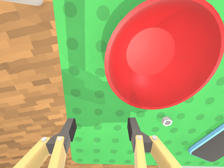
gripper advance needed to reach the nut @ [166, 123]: 2.4 cm.
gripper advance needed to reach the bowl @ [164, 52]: 2.0 cm.
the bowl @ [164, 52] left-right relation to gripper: Right.
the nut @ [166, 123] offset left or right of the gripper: 9.8 cm right.
